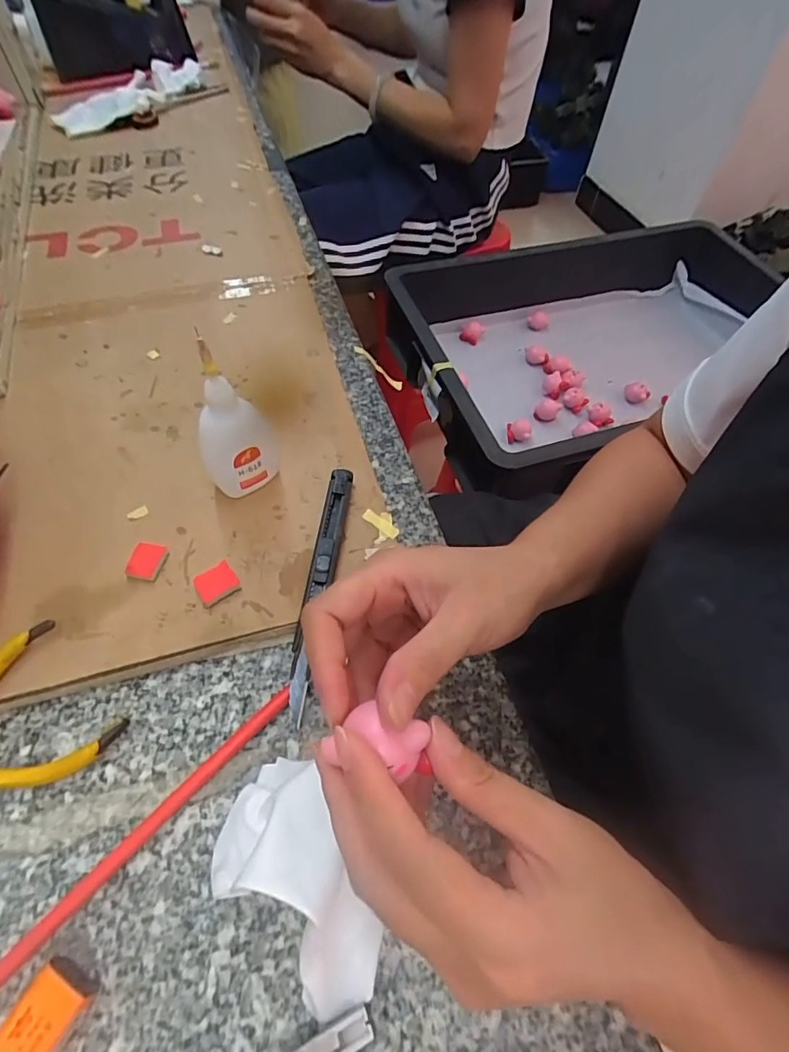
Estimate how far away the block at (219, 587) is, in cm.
28.3
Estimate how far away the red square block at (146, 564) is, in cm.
29.0
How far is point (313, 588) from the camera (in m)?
0.28
